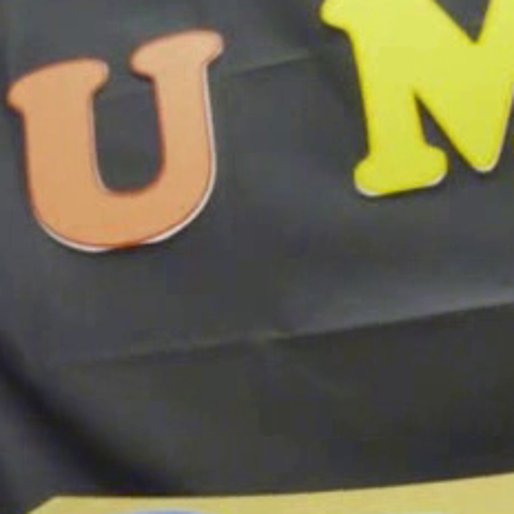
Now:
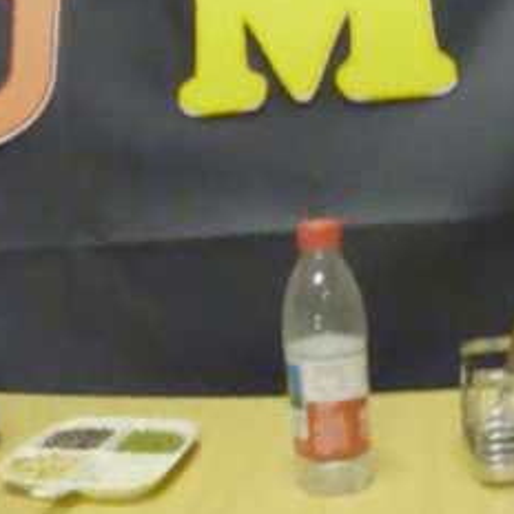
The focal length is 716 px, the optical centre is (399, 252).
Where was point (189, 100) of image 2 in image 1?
[366, 180]
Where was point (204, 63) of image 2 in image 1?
[378, 139]
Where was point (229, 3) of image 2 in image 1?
[395, 74]
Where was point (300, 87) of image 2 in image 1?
[481, 157]
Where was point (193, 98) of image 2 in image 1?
[371, 177]
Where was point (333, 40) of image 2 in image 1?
[509, 106]
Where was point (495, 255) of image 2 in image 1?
out of view
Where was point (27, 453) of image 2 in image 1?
out of view
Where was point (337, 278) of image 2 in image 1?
out of view
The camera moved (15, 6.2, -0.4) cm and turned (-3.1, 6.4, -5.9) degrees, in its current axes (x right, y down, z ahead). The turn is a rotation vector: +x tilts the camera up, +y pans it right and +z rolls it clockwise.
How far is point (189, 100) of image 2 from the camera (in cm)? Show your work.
In image 1: (366, 180)
Lens distortion: too large to triangulate
Estimated depth ≈ 88.2 cm
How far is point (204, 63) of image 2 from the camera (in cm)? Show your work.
In image 1: (378, 139)
Lens distortion: too large to triangulate
Estimated depth ≈ 87.9 cm
